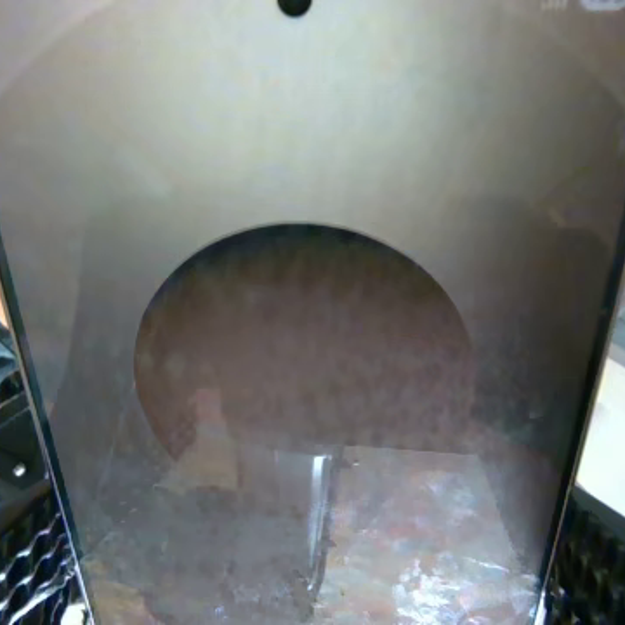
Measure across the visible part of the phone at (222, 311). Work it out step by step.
Physical size ≈ 8.2 cm
Edges: (7, 311), (611, 311)
Apparent size = 611 − 7 = 604 px
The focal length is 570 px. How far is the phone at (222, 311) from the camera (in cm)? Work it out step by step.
Distance = focal length × physical size / apparent size = 570 × 8.2 / 604 = 7.7 cm
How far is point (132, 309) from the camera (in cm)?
7.7
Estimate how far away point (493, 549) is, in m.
0.090
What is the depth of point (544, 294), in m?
0.074
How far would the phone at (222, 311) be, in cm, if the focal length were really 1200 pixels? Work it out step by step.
Distance = focal length × physical size / apparent size = 1200 × 8.2 / 604 = 16.3 cm
